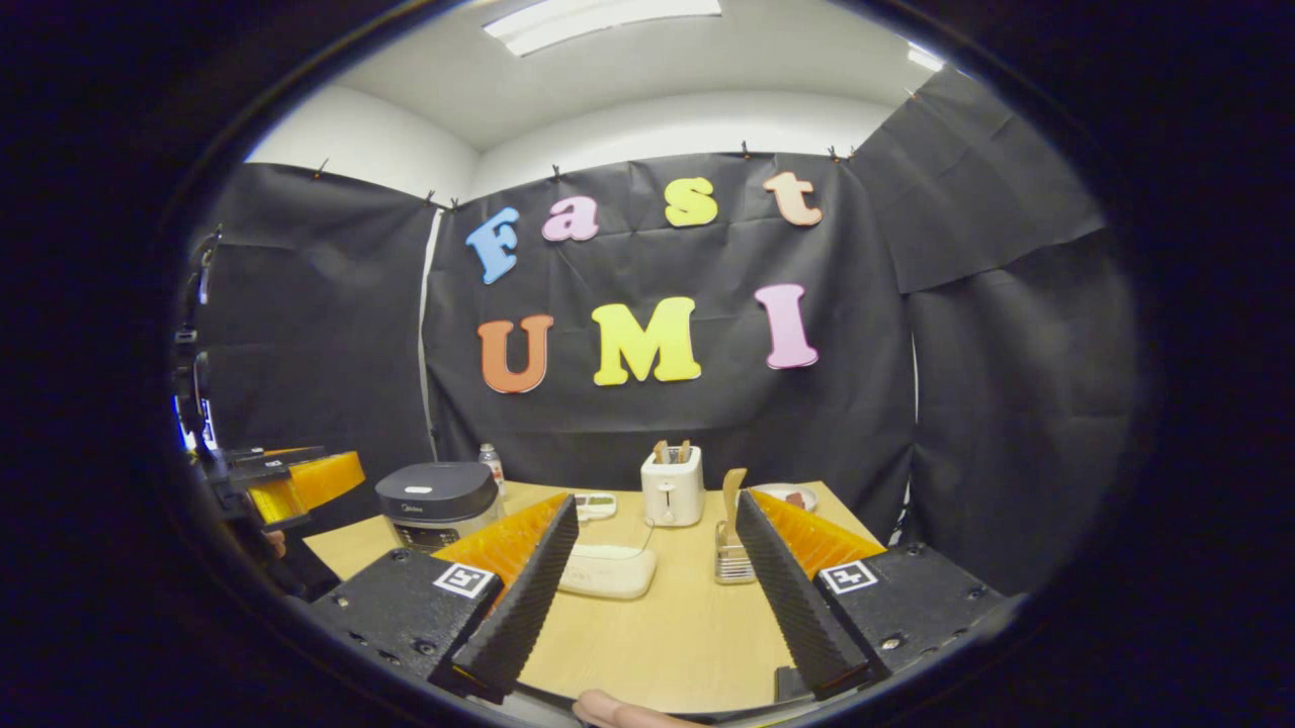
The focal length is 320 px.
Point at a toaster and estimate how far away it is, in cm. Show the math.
Location: (672, 487)
Edge pixels: (641, 486), (703, 482)
Size in the image = sqrt((703 - 641)^2 + (486 - 482)^2) = 62 px
Actual size ≈ 13.8 cm
Distance = focal length * actual size / size in the image = 320 * 13.8 / 62 = 71.2 cm
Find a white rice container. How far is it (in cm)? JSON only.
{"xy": [610, 569], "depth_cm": 43.4}
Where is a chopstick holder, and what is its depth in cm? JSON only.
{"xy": [732, 564], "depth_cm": 43.5}
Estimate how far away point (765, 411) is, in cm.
95.6
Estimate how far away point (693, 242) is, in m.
1.08
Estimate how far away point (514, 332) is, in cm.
113.0
